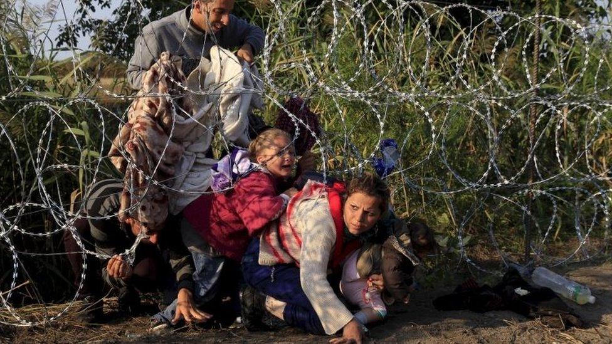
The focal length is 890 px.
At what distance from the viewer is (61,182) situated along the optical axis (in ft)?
17.1

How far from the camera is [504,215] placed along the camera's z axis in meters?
6.35

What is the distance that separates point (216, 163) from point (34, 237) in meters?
1.38

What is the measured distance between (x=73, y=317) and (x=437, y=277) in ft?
7.18

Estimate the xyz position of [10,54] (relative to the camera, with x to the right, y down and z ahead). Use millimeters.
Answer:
(-1819, -727, 5477)

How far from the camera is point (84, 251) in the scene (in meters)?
3.99

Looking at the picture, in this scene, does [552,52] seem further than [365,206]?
Yes

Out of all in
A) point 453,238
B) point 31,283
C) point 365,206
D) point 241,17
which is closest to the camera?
point 365,206

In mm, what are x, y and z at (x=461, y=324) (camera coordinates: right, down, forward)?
(760, 749, 4352)

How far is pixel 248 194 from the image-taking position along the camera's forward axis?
426 centimetres

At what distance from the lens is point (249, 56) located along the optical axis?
4.68 metres

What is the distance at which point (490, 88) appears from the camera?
6973 millimetres

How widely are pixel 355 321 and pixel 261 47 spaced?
1682 millimetres

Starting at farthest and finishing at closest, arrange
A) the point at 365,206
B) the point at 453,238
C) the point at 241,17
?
the point at 241,17 > the point at 453,238 > the point at 365,206

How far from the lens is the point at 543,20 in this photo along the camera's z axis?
8.03 metres

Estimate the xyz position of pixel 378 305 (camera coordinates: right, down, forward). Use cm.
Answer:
(34, 63, 421)

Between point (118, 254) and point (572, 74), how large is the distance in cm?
501

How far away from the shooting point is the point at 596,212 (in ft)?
16.9

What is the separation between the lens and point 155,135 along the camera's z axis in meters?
4.23

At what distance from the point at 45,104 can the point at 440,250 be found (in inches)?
108

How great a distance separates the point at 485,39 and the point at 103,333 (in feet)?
14.3

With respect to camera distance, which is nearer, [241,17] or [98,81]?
[98,81]

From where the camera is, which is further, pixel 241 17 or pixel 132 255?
pixel 241 17
